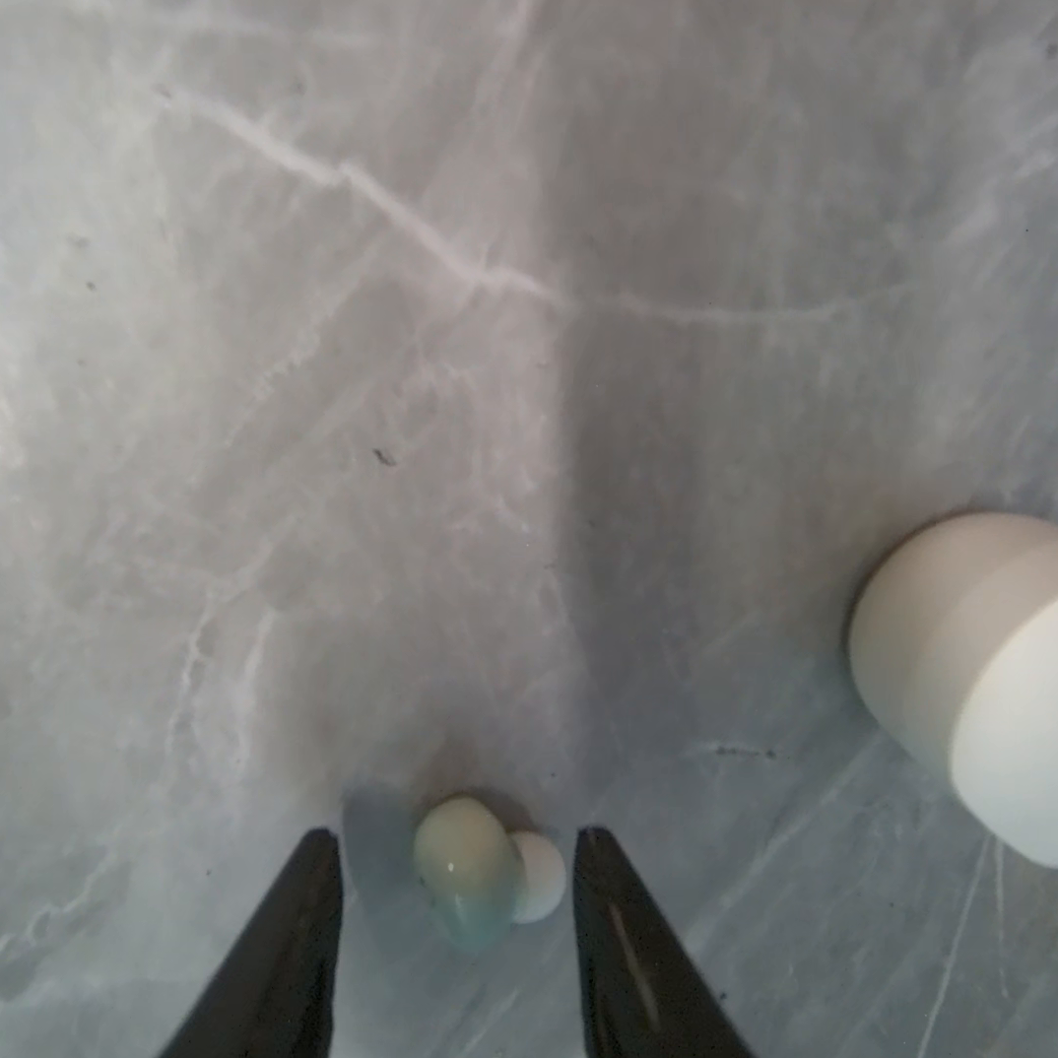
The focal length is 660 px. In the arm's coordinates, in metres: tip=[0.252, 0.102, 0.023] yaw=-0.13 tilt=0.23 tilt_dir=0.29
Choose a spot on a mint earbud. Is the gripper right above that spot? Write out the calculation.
Mint earbud: pixel (463, 879)
Going straight down, the gripper lands at: (437, 809)
Offset right in the image: about 0.003 m
Offset up in the image: about -0.008 m
Image right, in the arm's axes = (cos(yaw), sin(yaw)) = (cos(-0.13), sin(-0.13)) = (0.992, -0.130)
Image up, in the arm's axes = (-sin(yaw), cos(yaw)) = (0.130, 0.992)
Move = offset right * image right + offset up * image up = 0.003 * (0.992, -0.130) + (-0.008) * (0.130, 0.992) = (0.002, -0.008) m
New position = tip + move = (0.252, 0.102) + (0.002, -0.008) = (0.254, 0.094) m
Length of the move = sqrt(0.002^2 + (-0.008)^2) = 0.008 m
Lined up (within 0.02 m)? 0.008 < 0.02, so yes
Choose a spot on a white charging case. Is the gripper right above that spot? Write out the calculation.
White charging case: pixel (1038, 688)
Going straight down, the gripper lands at: (437, 809)
Offset right in the image: about 0.077 m
Offset up in the image: about 0.026 m
Image right, in the arm's axes = (cos(yaw), sin(yaw)) = (cos(-0.13), sin(-0.13)) = (0.992, -0.130)
Image up, in the arm's axes = (-sin(yaw), cos(yaw)) = (0.130, 0.992)
Move = offset right * image right + offset up * image up = 0.077 * (0.992, -0.130) + 0.026 * (0.130, 0.992) = (0.080, 0.016) m
New position = tip + move = (0.252, 0.102) + (0.080, 0.016) = (0.332, 0.118) m
Length of the move = sqrt(0.080^2 + 0.016^2) = 0.082 m
Lined up (within 0.02 m)? 0.082 >= 0.02, so no
